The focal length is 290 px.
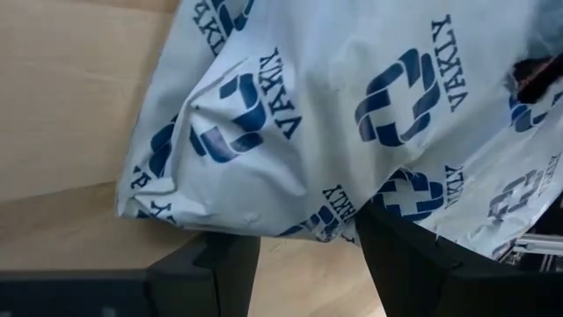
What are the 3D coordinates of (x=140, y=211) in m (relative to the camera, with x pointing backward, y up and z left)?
(-0.078, -0.014, 0.039)

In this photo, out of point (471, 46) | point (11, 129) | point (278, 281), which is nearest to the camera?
point (11, 129)

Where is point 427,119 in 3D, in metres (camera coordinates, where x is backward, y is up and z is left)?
(-0.087, 0.013, -0.044)

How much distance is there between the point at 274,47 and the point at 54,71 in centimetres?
5.3

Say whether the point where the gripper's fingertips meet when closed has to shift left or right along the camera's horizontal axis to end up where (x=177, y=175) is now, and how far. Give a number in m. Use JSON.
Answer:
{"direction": "left", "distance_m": 0.039}

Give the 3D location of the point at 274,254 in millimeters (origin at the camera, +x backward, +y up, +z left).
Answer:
(-119, -39, 4)

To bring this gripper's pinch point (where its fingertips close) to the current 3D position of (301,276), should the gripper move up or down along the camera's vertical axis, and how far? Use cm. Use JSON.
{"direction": "down", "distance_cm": 3.4}

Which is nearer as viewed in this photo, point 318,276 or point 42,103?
point 42,103

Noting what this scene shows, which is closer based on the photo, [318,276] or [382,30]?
[382,30]

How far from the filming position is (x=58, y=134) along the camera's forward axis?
69 mm

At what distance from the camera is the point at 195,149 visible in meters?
0.077

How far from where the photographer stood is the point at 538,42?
9.2 centimetres

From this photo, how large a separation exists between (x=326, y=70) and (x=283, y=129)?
0.020 metres

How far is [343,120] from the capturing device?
0.081m

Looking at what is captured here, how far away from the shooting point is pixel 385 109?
0.083 metres

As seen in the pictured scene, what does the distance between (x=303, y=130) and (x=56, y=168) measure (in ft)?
0.209

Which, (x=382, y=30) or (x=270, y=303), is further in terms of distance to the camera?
(x=270, y=303)

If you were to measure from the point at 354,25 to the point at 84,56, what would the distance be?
2.71 inches

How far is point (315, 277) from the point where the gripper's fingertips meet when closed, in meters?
0.048

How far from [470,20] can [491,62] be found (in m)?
0.015

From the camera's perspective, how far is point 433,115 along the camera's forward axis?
3.44 inches

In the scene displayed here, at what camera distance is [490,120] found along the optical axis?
0.093 metres

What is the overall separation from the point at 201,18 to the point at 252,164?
0.141 feet

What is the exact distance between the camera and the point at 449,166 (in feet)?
0.311

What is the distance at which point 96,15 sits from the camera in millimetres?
67

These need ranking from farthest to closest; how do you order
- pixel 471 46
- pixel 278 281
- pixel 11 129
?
pixel 278 281 → pixel 471 46 → pixel 11 129

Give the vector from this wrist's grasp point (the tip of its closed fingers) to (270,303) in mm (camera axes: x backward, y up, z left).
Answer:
(-17, -44, 16)
